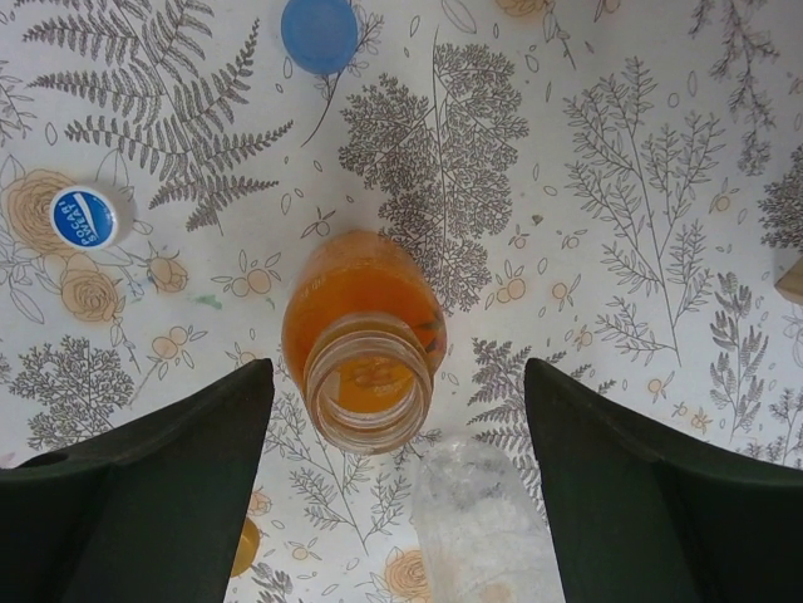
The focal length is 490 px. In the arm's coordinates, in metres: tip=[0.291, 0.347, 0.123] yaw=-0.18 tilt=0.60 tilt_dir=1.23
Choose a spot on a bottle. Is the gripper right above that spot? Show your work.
Bottle: pixel (364, 332)
Where the gripper would land: (397, 370)
Error right in the picture: about -0.009 m
Error up in the picture: about 0.012 m
Picture right, in the arm's axes = (cos(yaw), sin(yaw)) = (cos(-0.18), sin(-0.18)) = (0.984, -0.179)
Picture up, in the arm's axes = (-sin(yaw), cos(yaw)) = (0.179, 0.984)
Move = error right * picture right + error up * picture up = -0.009 * (0.984, -0.179) + 0.012 * (0.179, 0.984) = (-0.007, 0.013) m
New position = tip + move = (0.291, 0.347) + (-0.007, 0.013) = (0.284, 0.360) m
Length of the move = sqrt((-0.007)^2 + 0.013^2) = 0.015 m
Lined up (within 0.02 m)? 0.015 < 0.02, so yes
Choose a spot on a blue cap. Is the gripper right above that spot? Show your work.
Blue cap: pixel (319, 28)
Where the gripper would land: (397, 370)
Error right in the picture: about -0.024 m
Error up in the picture: about 0.117 m
Picture right, in the arm's axes = (cos(yaw), sin(yaw)) = (cos(-0.18), sin(-0.18)) = (0.984, -0.179)
Picture up, in the arm's axes = (-sin(yaw), cos(yaw)) = (0.179, 0.984)
Move = error right * picture right + error up * picture up = -0.024 * (0.984, -0.179) + 0.117 * (0.179, 0.984) = (-0.003, 0.119) m
New position = tip + move = (0.291, 0.347) + (-0.003, 0.119) = (0.288, 0.466) m
Length of the move = sqrt((-0.003)^2 + 0.119^2) = 0.119 m
Lined up (within 0.02 m)? 0.119 >= 0.02, so no
